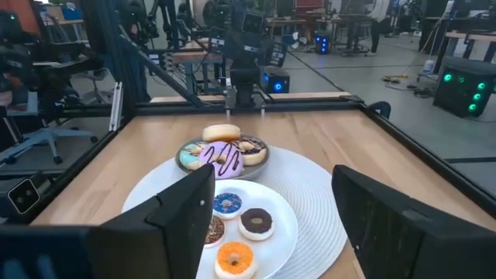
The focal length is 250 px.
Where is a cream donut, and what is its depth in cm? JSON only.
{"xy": [225, 132], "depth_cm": 52.6}
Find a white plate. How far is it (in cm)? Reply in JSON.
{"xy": [273, 250], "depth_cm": 32.6}
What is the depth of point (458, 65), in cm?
280.8
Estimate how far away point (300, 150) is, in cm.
57.1
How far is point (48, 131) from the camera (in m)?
2.287
